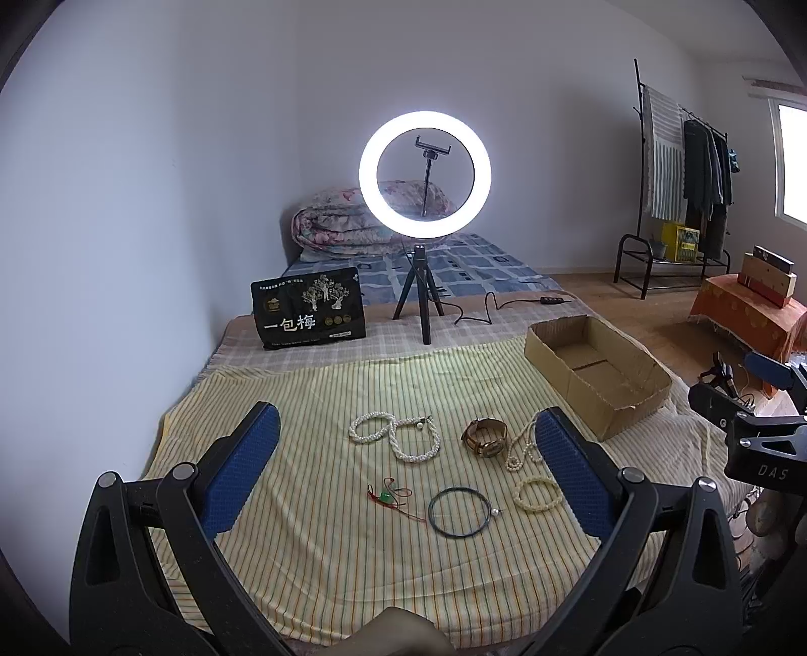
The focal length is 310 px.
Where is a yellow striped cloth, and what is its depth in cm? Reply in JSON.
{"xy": [313, 555], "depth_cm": 24.1}
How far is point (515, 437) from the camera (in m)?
0.39
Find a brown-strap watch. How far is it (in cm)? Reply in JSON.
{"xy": [485, 437], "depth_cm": 39.3}
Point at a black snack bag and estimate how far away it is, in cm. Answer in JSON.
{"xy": [309, 314], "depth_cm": 62.6}
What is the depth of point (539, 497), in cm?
29.5
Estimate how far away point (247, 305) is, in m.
0.84
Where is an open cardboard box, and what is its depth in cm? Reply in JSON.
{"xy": [598, 376], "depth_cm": 47.2}
